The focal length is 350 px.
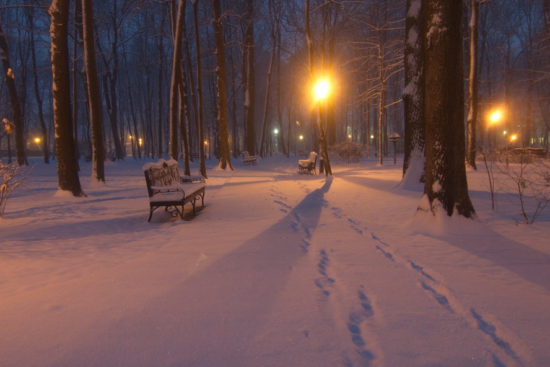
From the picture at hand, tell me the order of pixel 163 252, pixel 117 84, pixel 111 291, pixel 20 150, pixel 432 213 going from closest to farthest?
1. pixel 111 291
2. pixel 163 252
3. pixel 432 213
4. pixel 20 150
5. pixel 117 84

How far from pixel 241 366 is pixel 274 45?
27407 millimetres

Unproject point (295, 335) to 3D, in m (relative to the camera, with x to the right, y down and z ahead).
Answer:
(0.14, 1.13, 2.66)

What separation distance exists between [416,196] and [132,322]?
7.29m

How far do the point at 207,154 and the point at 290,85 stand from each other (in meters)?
13.5

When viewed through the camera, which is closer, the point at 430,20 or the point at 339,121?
the point at 430,20

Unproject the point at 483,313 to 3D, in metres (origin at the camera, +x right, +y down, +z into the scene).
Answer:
(1.71, 1.06, 3.05)

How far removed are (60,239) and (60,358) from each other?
382 centimetres

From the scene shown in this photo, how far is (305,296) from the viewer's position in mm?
3365

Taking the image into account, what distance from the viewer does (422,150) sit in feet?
31.8

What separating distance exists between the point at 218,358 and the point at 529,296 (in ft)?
9.27

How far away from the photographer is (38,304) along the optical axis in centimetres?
311

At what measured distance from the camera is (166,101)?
4179 centimetres

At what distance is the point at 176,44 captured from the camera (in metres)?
12.1

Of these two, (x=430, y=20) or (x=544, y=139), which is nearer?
(x=430, y=20)

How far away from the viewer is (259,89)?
39989 mm

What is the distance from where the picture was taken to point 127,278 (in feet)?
12.5

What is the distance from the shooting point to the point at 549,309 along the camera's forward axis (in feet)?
10.2

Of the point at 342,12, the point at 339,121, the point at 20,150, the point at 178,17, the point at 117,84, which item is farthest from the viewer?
the point at 339,121

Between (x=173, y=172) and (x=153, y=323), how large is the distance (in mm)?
6488

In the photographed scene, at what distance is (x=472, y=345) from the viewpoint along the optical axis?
259cm

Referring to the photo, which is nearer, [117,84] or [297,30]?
[297,30]

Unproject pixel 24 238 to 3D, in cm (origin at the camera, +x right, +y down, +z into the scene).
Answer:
(-416, 92, 546)
